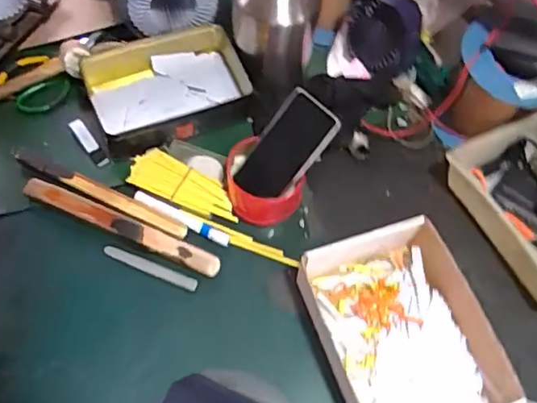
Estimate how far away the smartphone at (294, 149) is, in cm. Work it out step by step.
Opposite edges: (323, 102), (252, 195)
True span parallel to the image plane: about 15.3 cm
Span in pixels = sqrt((323 - 252)^2 + (195 - 102)^2) = 117 px
Focal length: about 540 px
Distance = focal length * true span / span in pixels = 540 * 15.3 / 117 = 70.6 cm
